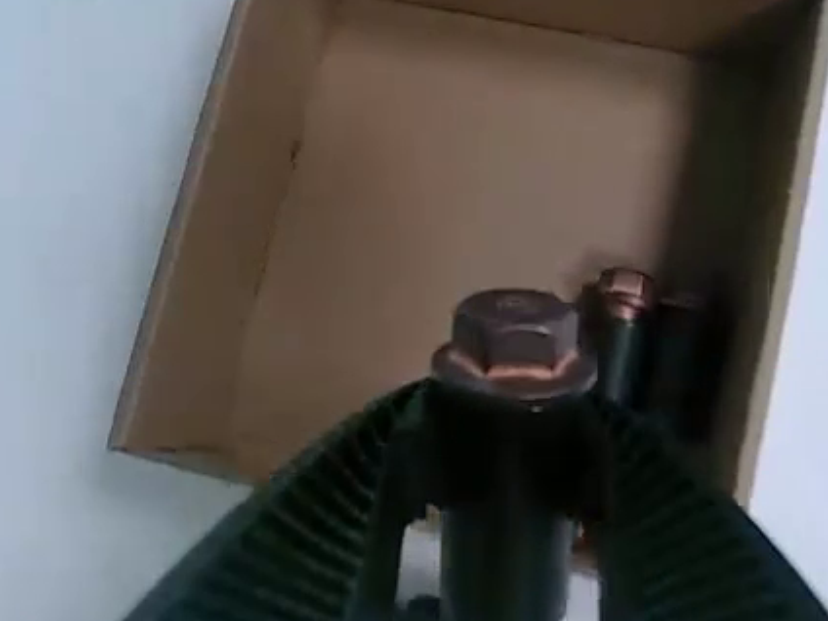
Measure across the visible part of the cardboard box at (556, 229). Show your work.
True span ~ 15.5 cm
Opposite edges: (187, 165), (789, 270)
Span in pixels = sqrt((789 - 187)**2 + (270 - 165)**2) = 611 px
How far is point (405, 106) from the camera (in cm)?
27.8
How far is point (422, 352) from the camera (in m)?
0.262
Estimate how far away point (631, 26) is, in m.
0.264
